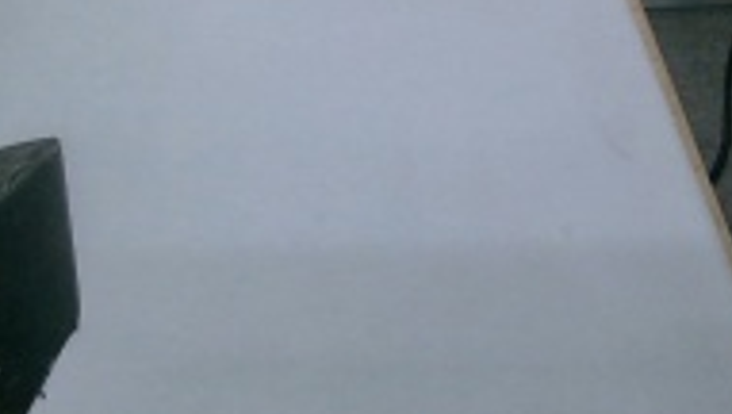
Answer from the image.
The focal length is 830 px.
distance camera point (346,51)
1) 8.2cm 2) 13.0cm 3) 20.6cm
3) 20.6cm
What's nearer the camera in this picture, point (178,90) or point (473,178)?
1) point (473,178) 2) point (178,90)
1) point (473,178)
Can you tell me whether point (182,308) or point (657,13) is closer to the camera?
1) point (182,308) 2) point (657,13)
1) point (182,308)
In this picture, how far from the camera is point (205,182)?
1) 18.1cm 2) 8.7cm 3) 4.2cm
1) 18.1cm
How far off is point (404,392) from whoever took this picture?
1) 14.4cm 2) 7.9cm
1) 14.4cm
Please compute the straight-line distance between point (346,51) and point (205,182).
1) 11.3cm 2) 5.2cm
2) 5.2cm
